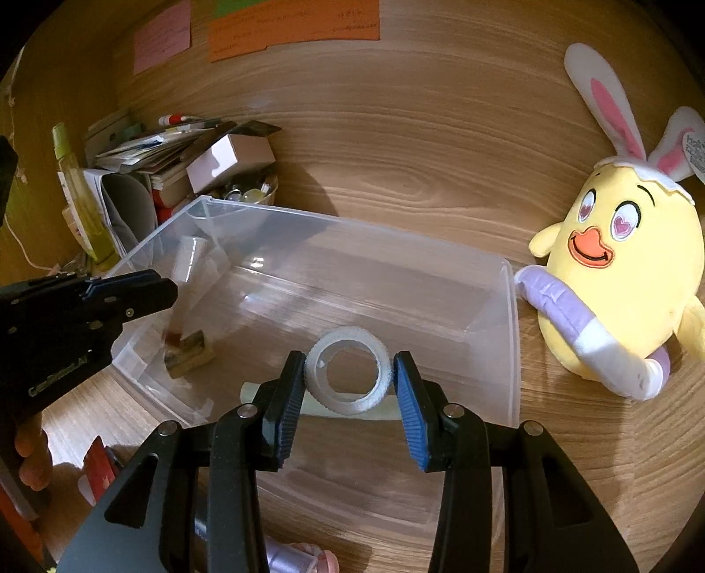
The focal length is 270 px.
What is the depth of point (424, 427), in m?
0.069
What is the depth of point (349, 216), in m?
0.312
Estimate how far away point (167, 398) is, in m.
0.161
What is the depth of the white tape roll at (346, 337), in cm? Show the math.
Actual size ≈ 3.6 cm
Edge pixels: (320, 403), (378, 339)
Size in pixels = √((378 − 320)² + (403 − 339)²) = 86 px
Depth = focal length × actual size / size in pixels = 270 × 3.6 / 86 = 11.3 cm
